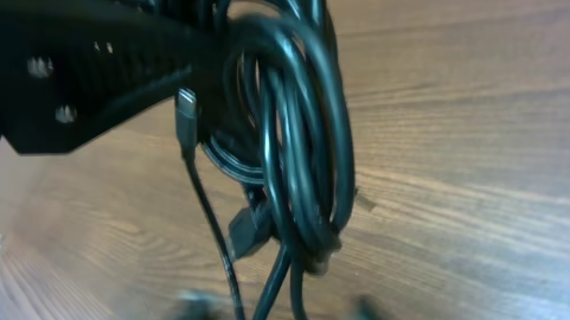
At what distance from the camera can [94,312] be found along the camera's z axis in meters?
0.566

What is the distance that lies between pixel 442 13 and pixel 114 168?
619 mm

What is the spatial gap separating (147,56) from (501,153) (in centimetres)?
35.1

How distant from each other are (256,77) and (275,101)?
0.54 inches

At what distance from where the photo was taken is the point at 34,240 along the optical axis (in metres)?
0.770

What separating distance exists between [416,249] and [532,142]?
0.486 ft

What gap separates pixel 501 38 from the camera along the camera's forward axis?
0.431 metres

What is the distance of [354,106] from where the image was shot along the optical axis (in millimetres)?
497

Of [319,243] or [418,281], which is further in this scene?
[418,281]

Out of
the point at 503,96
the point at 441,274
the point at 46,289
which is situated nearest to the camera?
the point at 441,274

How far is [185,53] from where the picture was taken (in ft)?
0.435

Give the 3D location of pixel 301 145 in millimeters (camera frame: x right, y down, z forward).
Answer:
(5, -5, 121)

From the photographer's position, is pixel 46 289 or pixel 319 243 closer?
pixel 319 243

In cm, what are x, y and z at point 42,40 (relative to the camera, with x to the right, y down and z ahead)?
(-7.0, -3.4, 11.2)

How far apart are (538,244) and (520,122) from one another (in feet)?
0.405

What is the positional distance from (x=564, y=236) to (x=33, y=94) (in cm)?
37.0

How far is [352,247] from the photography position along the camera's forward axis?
0.403 metres

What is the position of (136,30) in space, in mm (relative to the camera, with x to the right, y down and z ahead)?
(-46, -40, 121)

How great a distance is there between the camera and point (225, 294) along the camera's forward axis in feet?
1.501

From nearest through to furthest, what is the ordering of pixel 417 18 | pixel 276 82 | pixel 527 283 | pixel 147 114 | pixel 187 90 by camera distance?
pixel 276 82, pixel 187 90, pixel 527 283, pixel 417 18, pixel 147 114

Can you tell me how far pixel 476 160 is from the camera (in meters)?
0.378

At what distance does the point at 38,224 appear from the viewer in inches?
31.29

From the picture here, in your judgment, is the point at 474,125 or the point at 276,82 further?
the point at 474,125
